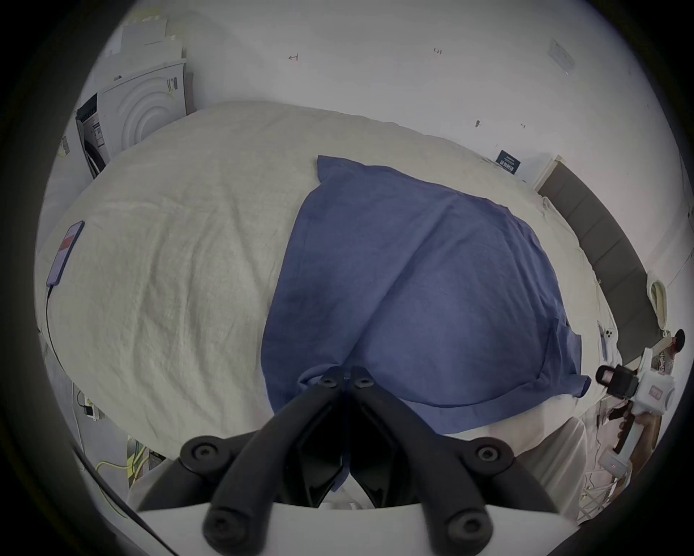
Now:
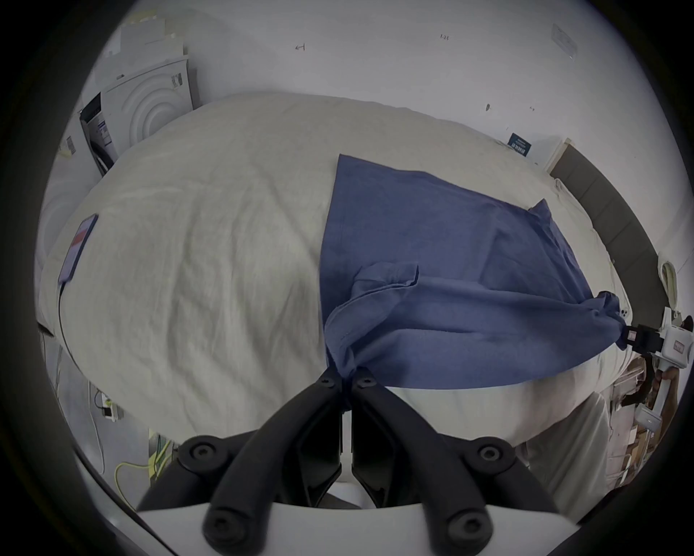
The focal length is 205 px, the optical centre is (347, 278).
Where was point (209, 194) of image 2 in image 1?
[178, 214]
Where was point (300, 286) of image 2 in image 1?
[245, 314]
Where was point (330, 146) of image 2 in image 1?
[301, 165]
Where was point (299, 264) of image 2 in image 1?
[246, 292]
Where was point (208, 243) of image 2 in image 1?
[171, 265]
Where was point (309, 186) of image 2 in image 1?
[270, 210]
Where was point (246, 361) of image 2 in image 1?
[194, 380]
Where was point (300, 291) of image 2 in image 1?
[244, 319]
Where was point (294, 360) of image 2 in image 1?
[233, 384]
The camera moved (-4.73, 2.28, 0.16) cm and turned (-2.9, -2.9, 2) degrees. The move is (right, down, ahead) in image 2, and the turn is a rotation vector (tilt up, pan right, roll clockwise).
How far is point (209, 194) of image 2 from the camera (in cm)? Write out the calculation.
Match in image 1: (178, 214)
Lens distortion: too large to triangulate
Depth by eye: about 24.3 cm
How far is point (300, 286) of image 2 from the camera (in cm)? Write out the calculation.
Match in image 1: (245, 314)
Lens distortion: too large to triangulate
Depth by eye: about 19.4 cm
